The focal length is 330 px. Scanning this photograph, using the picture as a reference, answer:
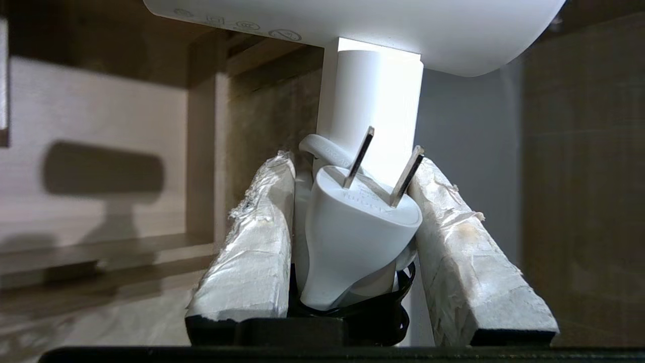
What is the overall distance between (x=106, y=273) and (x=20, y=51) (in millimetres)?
322

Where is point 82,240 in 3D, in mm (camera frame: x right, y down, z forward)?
(-365, 87, 480)

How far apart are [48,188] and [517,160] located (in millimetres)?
1041

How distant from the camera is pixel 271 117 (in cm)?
55.6

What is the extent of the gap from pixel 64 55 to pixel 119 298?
360 mm

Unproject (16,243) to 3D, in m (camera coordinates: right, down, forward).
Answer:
(-0.417, 0.083, 0.429)

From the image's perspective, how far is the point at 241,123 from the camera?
0.593 m

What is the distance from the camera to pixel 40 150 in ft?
1.463

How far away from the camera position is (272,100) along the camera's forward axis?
549mm

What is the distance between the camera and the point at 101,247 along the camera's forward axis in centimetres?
48.3

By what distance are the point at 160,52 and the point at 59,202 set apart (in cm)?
28.8

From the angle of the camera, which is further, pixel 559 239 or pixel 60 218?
pixel 559 239

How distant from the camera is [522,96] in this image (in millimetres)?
882

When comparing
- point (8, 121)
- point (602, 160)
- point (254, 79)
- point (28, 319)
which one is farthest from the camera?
point (602, 160)

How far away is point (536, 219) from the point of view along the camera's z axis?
2.944ft

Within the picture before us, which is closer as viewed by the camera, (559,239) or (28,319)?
(28,319)

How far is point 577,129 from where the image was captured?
2.657 feet

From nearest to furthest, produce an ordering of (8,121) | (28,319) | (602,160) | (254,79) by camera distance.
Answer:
(28,319)
(8,121)
(254,79)
(602,160)

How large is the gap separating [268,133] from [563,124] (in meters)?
0.770

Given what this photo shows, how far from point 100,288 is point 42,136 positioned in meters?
0.237

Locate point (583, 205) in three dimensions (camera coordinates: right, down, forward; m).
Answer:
(0.684, 0.061, 0.836)

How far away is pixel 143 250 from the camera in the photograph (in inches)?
19.59

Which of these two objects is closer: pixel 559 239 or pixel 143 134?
pixel 143 134
